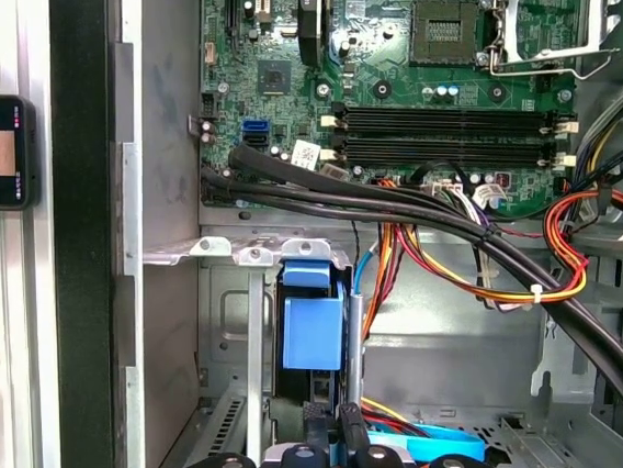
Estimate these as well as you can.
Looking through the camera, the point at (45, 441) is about 325 mm away.
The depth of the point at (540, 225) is 292 mm.
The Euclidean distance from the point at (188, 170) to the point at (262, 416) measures 169 mm.
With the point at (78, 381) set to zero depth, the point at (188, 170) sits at 135 mm.
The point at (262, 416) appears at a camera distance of 162 mm.
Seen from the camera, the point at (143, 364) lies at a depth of 148 mm.
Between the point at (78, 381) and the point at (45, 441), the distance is 251 mm.
